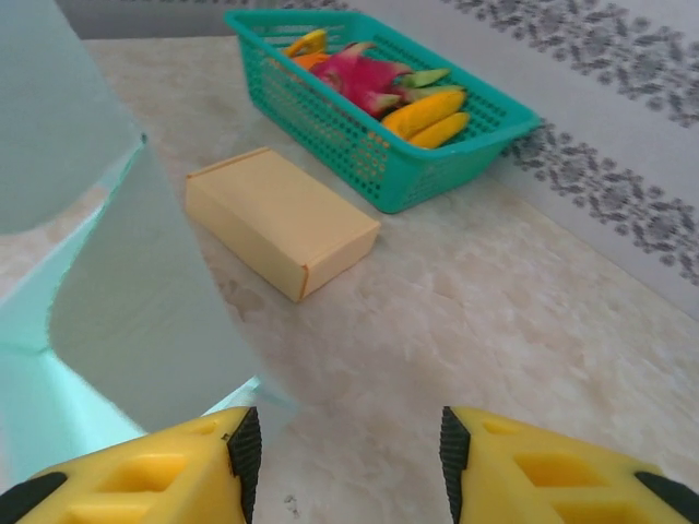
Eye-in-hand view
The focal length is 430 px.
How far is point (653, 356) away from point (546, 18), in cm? Around 40 cm, point to point.
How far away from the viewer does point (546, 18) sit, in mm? Approximately 499 mm.
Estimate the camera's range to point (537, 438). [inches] 3 in, roughly.
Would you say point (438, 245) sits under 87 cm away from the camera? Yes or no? yes
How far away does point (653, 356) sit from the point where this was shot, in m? The depth is 0.43 m.
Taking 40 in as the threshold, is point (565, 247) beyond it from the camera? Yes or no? no
